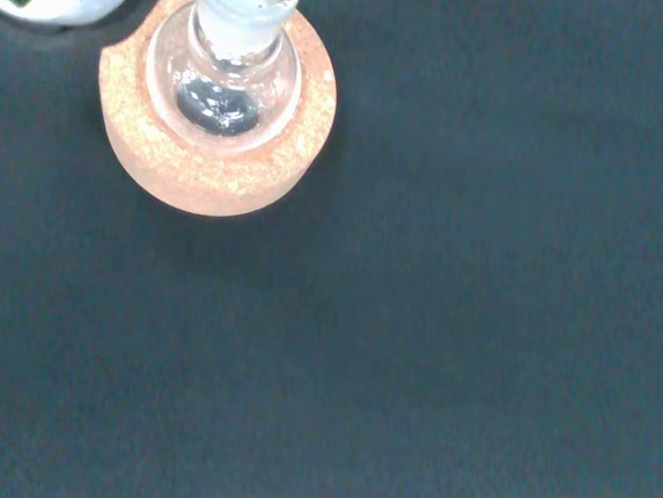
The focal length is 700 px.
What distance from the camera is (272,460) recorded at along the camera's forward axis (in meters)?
0.244

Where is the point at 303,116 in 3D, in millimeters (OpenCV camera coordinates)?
(-9, -45, 242)

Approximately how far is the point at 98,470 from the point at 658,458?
213 millimetres

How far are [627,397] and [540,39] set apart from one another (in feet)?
0.510

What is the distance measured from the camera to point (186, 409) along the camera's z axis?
0.789 feet

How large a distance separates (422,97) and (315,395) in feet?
0.418

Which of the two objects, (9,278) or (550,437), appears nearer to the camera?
(9,278)

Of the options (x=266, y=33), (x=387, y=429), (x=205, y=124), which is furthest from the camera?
(x=387, y=429)

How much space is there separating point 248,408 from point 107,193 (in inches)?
3.52

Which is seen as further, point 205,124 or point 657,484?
point 657,484

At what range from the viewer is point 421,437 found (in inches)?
10.20

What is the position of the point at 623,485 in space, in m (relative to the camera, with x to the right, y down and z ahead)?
(0.114, 0.093, 0.275)

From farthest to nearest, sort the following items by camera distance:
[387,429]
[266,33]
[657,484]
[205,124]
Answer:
1. [657,484]
2. [387,429]
3. [205,124]
4. [266,33]

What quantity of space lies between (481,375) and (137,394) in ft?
0.416

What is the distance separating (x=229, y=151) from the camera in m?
0.234

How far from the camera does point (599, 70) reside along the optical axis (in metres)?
0.314

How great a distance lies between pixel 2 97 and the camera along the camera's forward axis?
24.7 cm

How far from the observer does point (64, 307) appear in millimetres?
238

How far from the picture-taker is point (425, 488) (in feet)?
0.837

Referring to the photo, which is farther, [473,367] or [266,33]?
[473,367]

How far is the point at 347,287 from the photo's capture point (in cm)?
26.4

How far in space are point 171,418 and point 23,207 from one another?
0.284 ft

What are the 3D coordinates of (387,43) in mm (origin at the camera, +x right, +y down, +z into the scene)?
(23, -84, 290)
